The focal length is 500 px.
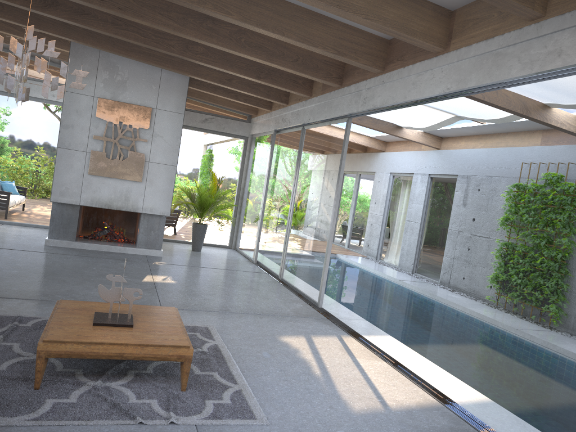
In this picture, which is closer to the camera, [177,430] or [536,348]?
[177,430]

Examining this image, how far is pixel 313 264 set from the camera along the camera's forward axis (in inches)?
297

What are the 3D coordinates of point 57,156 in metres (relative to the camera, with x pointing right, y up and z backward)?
(-3.97, 1.03, -8.59)

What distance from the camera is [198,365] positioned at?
4.24 metres

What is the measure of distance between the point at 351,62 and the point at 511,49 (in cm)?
214

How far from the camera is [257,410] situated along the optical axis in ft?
11.7

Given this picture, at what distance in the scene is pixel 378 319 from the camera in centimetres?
727

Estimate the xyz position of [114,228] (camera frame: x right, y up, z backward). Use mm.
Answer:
(-3344, -233, -9612)

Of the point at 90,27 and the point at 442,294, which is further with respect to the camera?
the point at 442,294

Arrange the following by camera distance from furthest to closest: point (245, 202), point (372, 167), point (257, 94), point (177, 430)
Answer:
1. point (372, 167)
2. point (245, 202)
3. point (257, 94)
4. point (177, 430)

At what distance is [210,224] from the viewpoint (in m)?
11.7

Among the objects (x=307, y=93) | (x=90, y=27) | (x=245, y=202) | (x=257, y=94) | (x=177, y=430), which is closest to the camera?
(x=177, y=430)

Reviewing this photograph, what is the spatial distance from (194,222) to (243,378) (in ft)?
22.8

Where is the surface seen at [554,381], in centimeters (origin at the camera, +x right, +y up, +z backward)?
(298, -185, -558)

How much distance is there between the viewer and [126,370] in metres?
3.92

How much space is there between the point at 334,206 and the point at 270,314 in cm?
179

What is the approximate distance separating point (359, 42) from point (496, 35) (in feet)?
6.29

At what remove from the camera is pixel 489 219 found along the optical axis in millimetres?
9966

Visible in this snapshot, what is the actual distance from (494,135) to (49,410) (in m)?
9.63

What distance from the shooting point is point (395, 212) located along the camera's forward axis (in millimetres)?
13440

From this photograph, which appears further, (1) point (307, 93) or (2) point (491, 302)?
(2) point (491, 302)

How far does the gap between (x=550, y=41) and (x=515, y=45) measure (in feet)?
1.16

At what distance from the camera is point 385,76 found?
229 inches
